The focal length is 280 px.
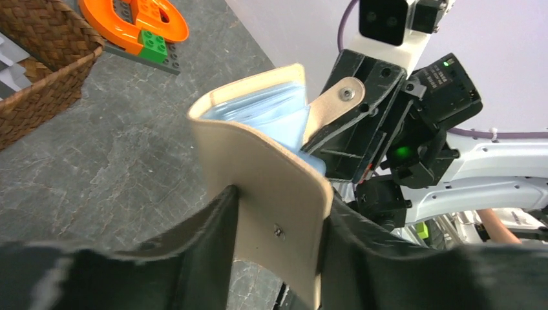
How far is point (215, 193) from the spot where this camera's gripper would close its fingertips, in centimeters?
3.4

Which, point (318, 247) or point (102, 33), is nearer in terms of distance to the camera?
point (318, 247)

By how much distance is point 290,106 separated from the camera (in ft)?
0.500

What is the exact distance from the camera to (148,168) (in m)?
0.310

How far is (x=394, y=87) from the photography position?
0.704 feet

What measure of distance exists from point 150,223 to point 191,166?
0.094m

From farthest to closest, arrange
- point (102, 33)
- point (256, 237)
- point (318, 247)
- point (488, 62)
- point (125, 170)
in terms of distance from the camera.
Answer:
point (488, 62) → point (102, 33) → point (125, 170) → point (256, 237) → point (318, 247)

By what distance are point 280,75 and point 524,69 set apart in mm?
653

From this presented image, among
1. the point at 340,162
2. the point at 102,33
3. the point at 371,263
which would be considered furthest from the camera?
the point at 102,33

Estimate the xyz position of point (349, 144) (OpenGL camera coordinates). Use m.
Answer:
(0.059, 0.009, -0.232)

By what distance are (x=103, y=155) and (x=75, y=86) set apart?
0.070m

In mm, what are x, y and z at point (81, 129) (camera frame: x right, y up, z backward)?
(-195, 26, -274)

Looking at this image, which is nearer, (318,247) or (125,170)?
(318,247)

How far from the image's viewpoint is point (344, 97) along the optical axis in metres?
0.205

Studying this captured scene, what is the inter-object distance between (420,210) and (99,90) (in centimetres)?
45.3

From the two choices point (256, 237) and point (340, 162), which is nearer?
point (256, 237)

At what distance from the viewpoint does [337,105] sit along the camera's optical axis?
20.5 cm

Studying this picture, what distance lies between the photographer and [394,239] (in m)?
0.077

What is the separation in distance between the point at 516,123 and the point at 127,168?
2.488 ft

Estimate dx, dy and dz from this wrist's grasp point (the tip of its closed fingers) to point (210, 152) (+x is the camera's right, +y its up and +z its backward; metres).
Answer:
(-0.032, 0.020, 0.008)

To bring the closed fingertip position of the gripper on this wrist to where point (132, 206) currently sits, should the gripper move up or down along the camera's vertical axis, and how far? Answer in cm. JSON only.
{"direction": "down", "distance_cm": 3.2}

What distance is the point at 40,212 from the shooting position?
221 millimetres

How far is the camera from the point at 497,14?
53.2 centimetres

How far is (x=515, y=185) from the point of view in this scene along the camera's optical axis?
1.286 ft

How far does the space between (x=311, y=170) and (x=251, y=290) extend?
280 mm

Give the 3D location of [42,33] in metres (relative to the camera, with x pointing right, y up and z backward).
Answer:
(-0.216, 0.112, -0.253)

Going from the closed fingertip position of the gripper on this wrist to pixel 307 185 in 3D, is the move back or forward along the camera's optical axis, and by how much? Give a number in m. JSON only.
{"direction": "back", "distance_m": 0.042}
